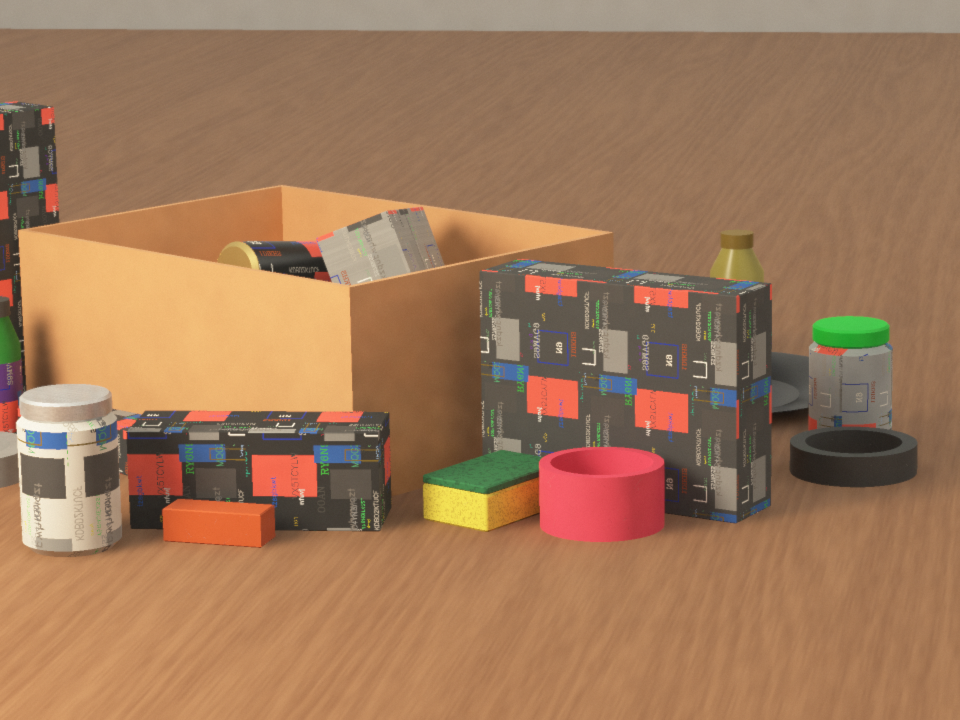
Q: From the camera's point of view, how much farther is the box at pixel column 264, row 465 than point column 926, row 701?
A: 0.39 meters
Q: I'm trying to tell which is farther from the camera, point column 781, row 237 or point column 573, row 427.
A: Point column 781, row 237
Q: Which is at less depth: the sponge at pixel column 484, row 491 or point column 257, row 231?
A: The sponge at pixel column 484, row 491
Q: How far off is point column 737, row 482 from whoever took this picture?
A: 2.21 meters
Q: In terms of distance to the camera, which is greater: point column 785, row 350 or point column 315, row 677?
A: Point column 785, row 350
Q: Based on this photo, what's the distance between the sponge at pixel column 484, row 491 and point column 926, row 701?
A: 0.48 meters
